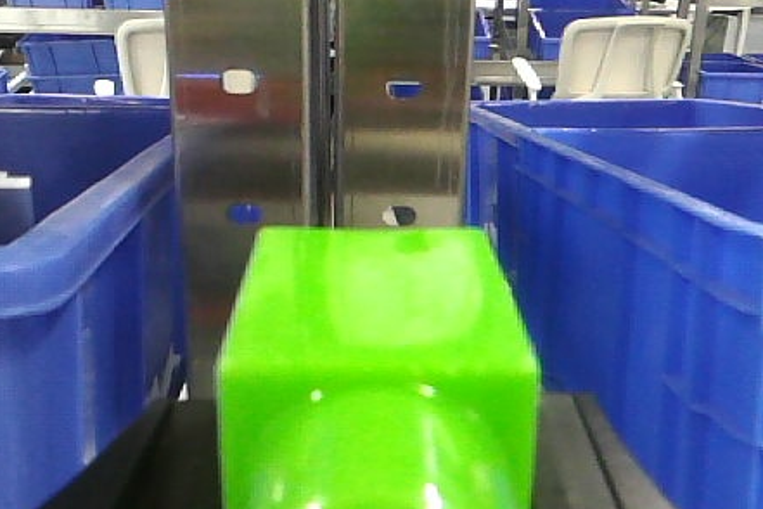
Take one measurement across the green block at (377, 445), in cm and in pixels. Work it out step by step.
Real size ≈ 3.2 cm
Opposite edges: (222, 445), (533, 445)
Size in pixels = 533 − 222 = 311 px
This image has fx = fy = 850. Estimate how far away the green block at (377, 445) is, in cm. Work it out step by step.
Depth = focal length × real size / size in pixels = 850 × 3.2 / 311 = 8.7 cm
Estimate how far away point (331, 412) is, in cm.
8.4
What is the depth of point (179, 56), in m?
0.291
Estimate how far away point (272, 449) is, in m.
0.083
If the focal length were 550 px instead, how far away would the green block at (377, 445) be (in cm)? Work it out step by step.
Depth = focal length × real size / size in pixels = 550 × 3.2 / 311 = 5.7 cm
